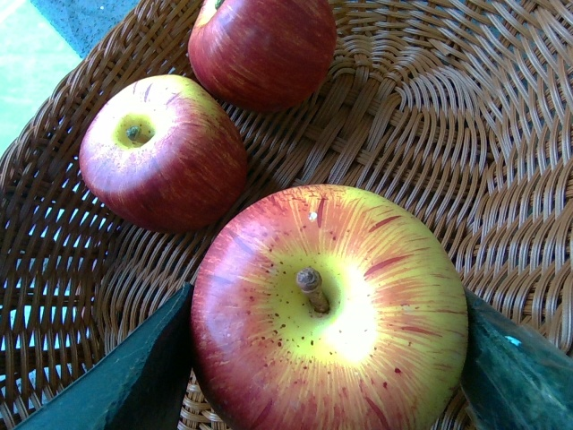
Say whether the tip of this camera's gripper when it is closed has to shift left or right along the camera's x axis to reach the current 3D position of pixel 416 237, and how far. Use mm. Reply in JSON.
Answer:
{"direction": "right", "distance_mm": 21}

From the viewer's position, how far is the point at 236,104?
0.18 metres

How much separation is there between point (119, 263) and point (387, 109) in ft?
0.57

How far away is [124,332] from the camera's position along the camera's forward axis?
18.4 centimetres

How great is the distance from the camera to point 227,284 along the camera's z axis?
82 millimetres

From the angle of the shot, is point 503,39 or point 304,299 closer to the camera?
point 304,299

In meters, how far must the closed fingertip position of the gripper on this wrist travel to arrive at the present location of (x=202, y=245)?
0.11

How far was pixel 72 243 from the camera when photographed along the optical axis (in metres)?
0.18

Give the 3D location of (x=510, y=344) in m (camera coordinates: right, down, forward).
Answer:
(0.045, 0.025, 0.071)

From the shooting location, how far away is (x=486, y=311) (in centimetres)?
8.1

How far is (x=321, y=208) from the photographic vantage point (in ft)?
0.28

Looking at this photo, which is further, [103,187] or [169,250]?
[169,250]

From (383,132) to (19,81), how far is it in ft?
0.90

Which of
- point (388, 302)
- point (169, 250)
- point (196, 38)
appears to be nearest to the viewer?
point (388, 302)

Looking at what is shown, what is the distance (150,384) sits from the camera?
0.07 metres

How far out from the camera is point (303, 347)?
0.08 metres

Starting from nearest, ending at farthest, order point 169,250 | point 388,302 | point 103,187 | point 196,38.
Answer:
1. point 388,302
2. point 103,187
3. point 196,38
4. point 169,250

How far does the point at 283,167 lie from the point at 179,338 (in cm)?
13.4

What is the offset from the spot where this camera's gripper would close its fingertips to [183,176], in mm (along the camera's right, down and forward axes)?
(-50, -39, 41)

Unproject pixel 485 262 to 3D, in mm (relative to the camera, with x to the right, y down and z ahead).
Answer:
(89, 19, 157)

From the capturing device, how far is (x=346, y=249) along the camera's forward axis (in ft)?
0.27

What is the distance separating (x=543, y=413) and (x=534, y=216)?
107 millimetres

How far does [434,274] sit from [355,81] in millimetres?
167

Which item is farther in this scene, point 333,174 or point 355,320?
point 333,174

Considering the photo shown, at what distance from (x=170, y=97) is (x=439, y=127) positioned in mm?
142

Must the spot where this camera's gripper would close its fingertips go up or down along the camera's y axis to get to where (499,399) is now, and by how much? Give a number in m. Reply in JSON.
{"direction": "down", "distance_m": 0.017}

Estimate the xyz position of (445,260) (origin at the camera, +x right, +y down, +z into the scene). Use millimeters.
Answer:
(37, 9, 82)
